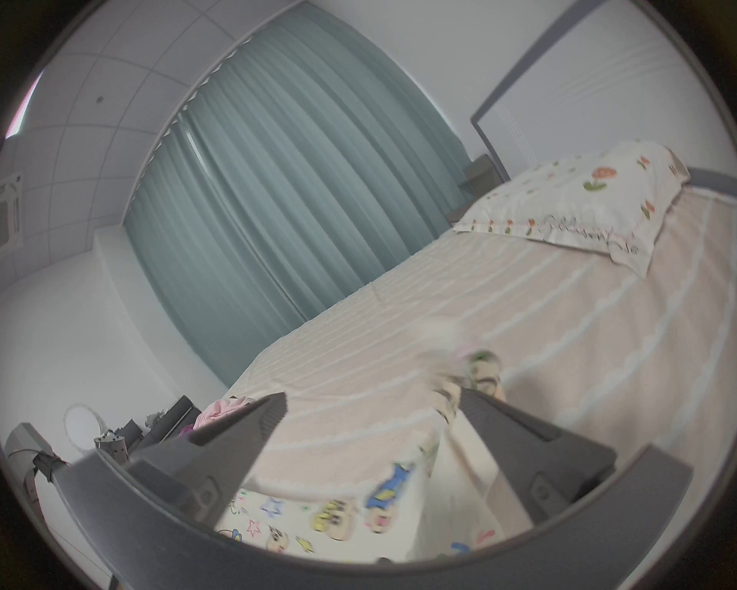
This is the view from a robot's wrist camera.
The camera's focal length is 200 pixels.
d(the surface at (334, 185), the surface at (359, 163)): 21.9cm
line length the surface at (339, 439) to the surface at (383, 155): 143.3cm
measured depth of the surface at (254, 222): 132.4cm
